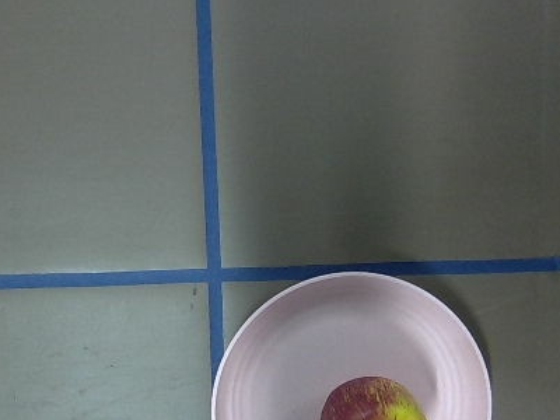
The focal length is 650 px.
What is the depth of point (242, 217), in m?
0.46
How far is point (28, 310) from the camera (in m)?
0.47
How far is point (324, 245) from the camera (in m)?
0.47
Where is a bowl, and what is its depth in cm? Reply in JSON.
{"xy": [335, 328], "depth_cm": 46.8}
